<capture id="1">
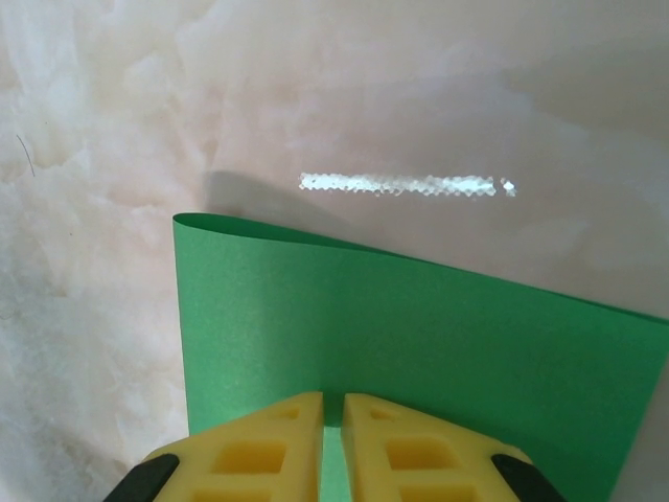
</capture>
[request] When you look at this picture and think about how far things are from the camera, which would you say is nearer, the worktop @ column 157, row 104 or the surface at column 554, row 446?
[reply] The surface at column 554, row 446
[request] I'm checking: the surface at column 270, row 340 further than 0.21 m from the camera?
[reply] No
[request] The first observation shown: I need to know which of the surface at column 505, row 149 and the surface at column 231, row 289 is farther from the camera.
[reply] The surface at column 231, row 289
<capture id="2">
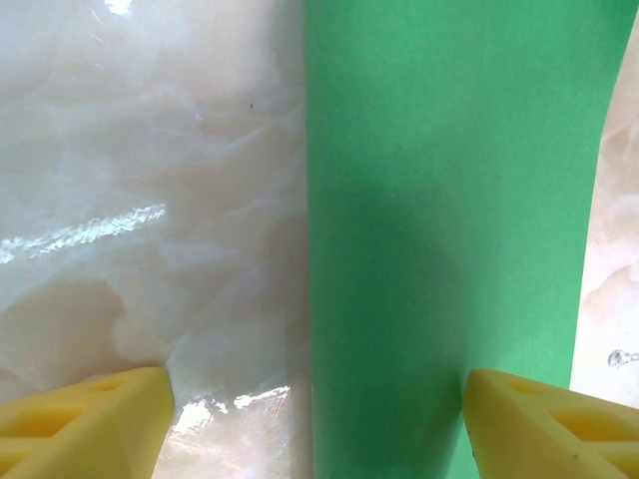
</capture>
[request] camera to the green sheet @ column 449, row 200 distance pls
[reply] 0.095 m
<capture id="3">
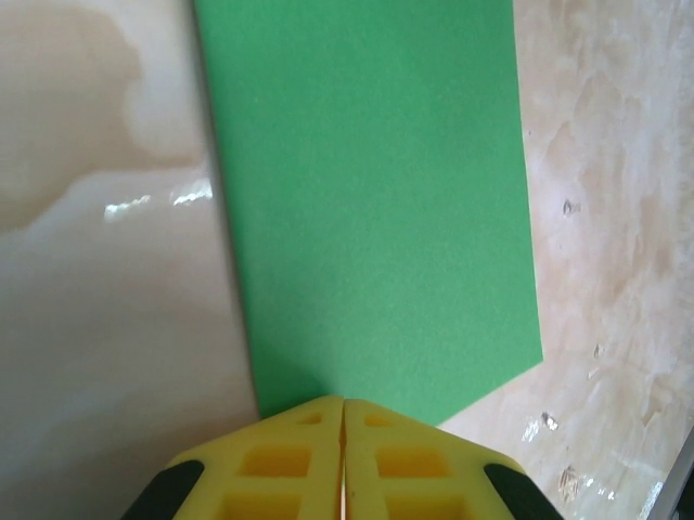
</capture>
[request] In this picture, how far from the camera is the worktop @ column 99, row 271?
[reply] 0.063 m
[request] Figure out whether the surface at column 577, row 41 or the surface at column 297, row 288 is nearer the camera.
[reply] The surface at column 297, row 288
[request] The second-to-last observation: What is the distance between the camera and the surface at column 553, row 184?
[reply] 0.103 m
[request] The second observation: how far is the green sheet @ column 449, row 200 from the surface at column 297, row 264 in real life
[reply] 0.040 m
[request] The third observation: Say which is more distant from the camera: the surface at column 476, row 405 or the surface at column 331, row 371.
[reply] The surface at column 476, row 405
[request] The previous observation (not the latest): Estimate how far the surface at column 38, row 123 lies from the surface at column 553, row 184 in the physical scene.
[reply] 0.121 m
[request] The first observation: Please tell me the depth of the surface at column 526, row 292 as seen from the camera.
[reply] 0.067 m
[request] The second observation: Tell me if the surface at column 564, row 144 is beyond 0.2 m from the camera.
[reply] No
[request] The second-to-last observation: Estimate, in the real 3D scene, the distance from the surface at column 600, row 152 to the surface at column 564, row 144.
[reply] 0.015 m
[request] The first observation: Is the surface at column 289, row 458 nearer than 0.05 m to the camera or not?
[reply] No
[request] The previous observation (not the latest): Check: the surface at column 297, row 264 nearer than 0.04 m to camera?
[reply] No
